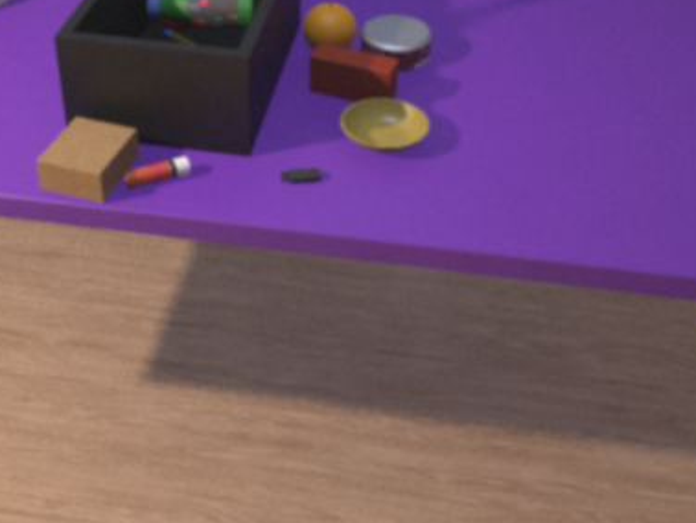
1. Figure out whether the bottle @ <205, 6> or the box @ <87, 159> is nearer the camera.
Options: the box | the bottle
the box
2. How do the battery @ <157, 174> and the can @ <398, 39> compare, which is closer to the camera?
Options: the can | the battery
the battery
3. How much distance separates the camera from point <144, 244>?
Options: 2.205 metres | 1.080 metres | 0.529 metres
2.205 metres
4. Give an estimate of the distance between the can @ <398, 39> and the box @ <87, 159>.
Options: 0.410 metres | 0.208 metres
0.410 metres
5. Depth of point <208, 23> from the viewer?
Options: 0.834 metres | 1.199 metres | 1.722 metres
1.199 metres
